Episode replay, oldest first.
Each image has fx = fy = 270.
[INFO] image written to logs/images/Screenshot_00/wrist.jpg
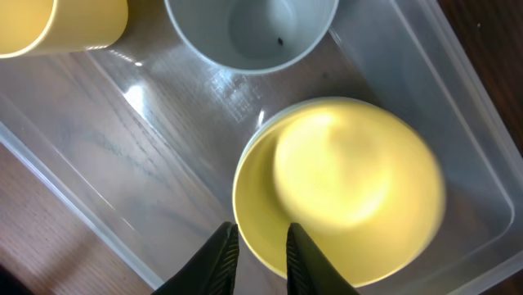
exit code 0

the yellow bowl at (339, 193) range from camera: 21.2 cm
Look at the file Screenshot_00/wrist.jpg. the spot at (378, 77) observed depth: 20.5 cm
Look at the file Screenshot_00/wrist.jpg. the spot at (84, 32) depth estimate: 14.9 cm
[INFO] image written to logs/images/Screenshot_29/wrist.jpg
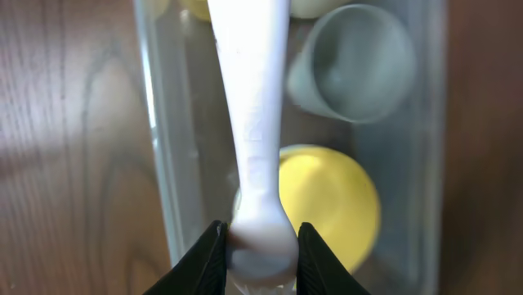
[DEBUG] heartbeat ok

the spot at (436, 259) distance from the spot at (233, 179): 26.4 cm
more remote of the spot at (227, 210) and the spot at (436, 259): The spot at (436, 259)
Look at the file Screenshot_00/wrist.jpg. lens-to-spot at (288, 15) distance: 19.4 cm
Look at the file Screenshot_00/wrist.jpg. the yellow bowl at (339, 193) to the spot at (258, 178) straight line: 6.7 cm
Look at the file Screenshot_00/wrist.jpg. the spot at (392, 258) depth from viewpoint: 17.9 cm
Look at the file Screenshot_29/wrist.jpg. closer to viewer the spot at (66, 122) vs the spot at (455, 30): The spot at (66, 122)
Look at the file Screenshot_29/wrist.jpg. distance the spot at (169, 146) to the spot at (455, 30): 31.9 cm
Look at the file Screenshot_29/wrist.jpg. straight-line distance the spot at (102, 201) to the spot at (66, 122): 7.9 cm
